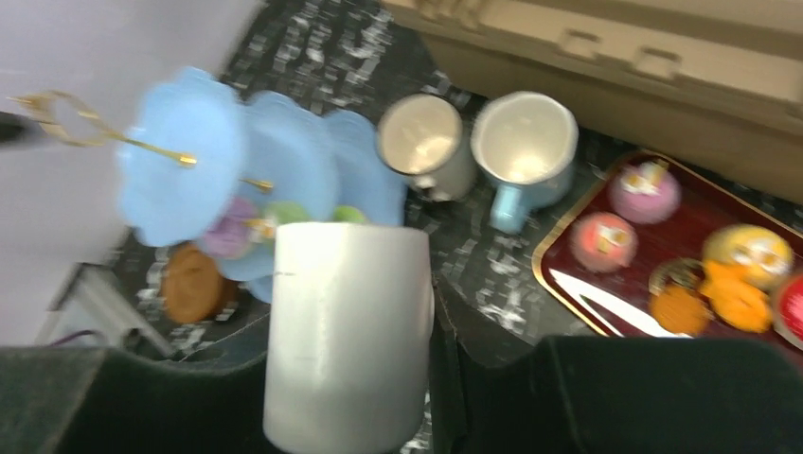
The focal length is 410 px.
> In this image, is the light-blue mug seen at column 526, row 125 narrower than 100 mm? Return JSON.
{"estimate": true}
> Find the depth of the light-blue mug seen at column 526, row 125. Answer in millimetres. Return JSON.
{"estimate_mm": 350}
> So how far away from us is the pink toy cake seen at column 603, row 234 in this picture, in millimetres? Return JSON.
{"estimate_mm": 376}
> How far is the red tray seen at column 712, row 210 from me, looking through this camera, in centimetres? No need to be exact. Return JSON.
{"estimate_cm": 37}
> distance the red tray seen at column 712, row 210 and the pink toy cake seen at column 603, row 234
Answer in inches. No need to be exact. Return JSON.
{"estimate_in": 4}
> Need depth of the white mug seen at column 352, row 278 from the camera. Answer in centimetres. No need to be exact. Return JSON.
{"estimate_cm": 8}
